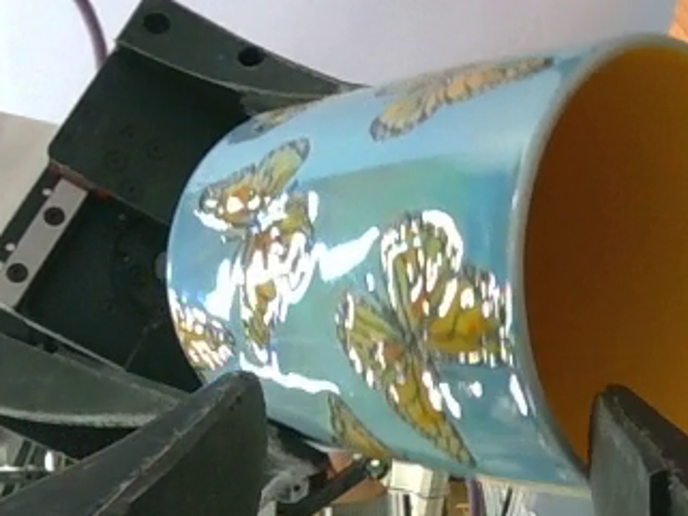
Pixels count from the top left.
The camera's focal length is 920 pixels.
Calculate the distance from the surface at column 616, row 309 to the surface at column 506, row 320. 6.4 cm.
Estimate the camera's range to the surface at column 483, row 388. 14.0 cm.
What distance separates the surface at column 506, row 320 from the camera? 13.2 cm.
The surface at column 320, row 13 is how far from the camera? 76.1 cm.
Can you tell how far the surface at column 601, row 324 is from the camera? 18.8 cm.
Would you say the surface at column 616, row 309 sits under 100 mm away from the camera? Nope.
